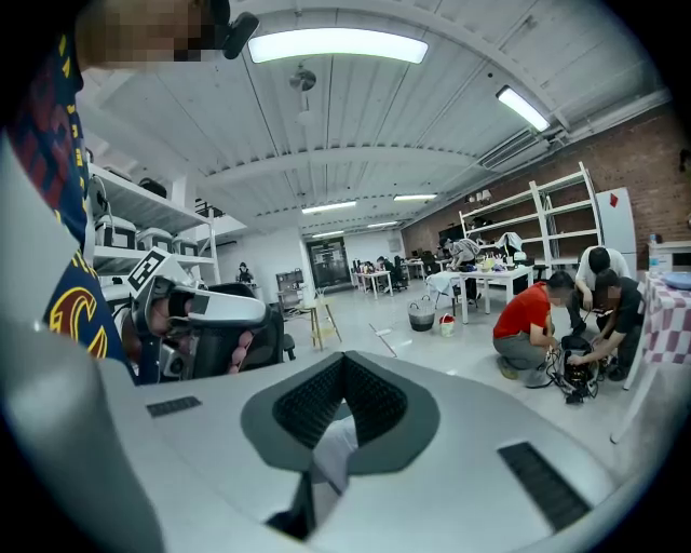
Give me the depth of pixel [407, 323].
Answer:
270 centimetres
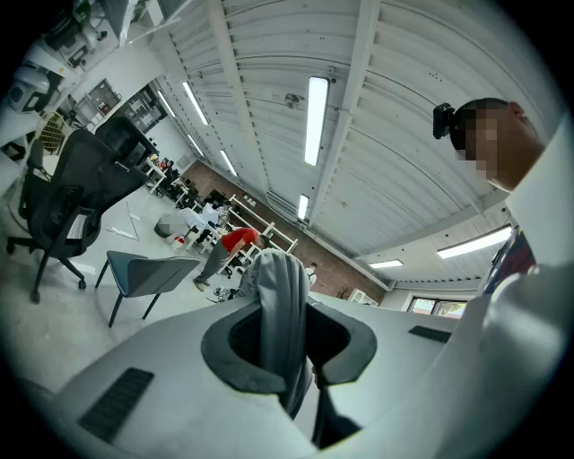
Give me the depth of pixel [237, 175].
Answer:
514 centimetres
